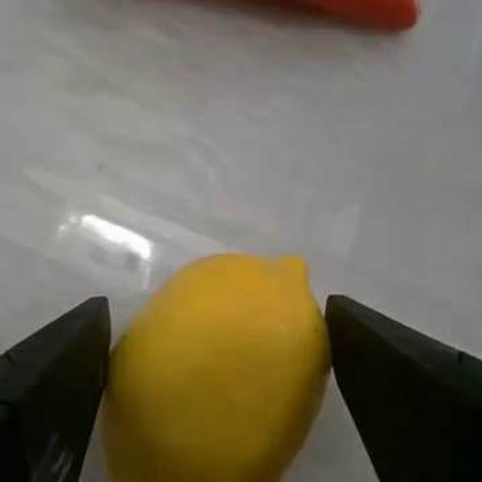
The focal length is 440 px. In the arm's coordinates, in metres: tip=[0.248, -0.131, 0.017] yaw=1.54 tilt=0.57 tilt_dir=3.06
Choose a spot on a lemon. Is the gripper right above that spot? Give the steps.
Lemon: at (221, 362)
Going straight down, the gripper lands at: (219, 318)
Error right in the image: about -0.001 m
Error up in the image: about -0.010 m
Image right, in the arm's axes = (cos(yaw), sin(yaw)) = (cos(1.54), sin(1.54)) = (0.031, 1.000)
Image up, in the arm's axes = (-sin(yaw), cos(yaw)) = (-1.000, 0.031)
Move = error right * image right + error up * image up = -0.001 * (0.031, 1.000) + (-0.010) * (-1.000, 0.031) = (0.010, -0.001) m
Goal = tip + move = (0.248, -0.131) + (0.010, -0.001) = (0.258, -0.132) m
Length of the move = sqrt(0.010^2 + (-0.001)^2) = 0.010 m
Lined up (within 0.02 m)? 0.010 < 0.02, so yes
